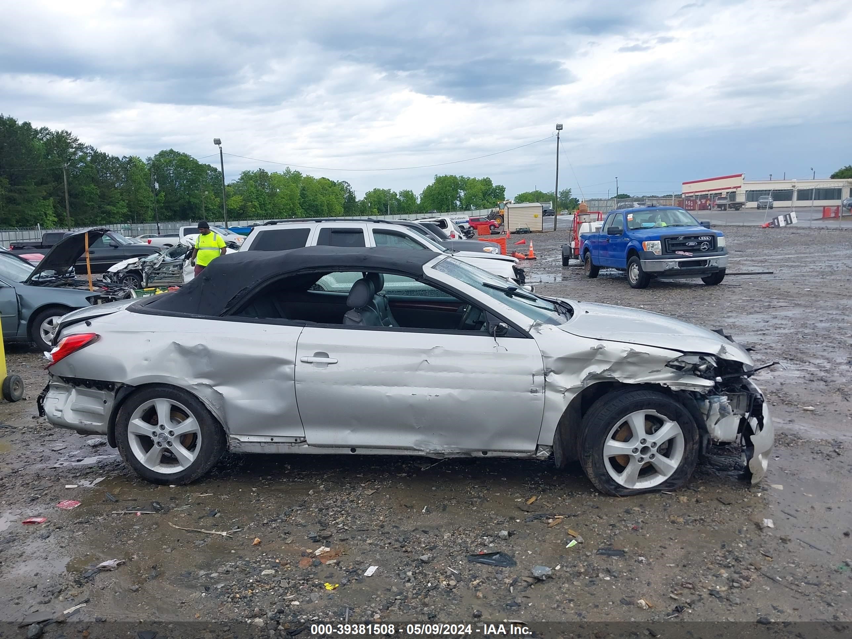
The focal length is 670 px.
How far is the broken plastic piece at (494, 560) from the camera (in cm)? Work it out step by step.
Endpoints: (467, 556), (516, 562)
Actual span ≈ 27.0 cm
Apparent span = √((516 - 467)² + (562 - 556)²) = 49 px
Distance = focal length · actual span / apparent span = 670 · 27.0 / 49 = 369.2 cm
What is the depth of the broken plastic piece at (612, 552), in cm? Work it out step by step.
Endpoints: (596, 551), (625, 553)
Actual span ≈ 16.2 cm
Apparent span = √((625 - 596)² + (553 - 551)²) = 29 px
Distance = focal length · actual span / apparent span = 670 · 16.2 / 29 = 374.3 cm
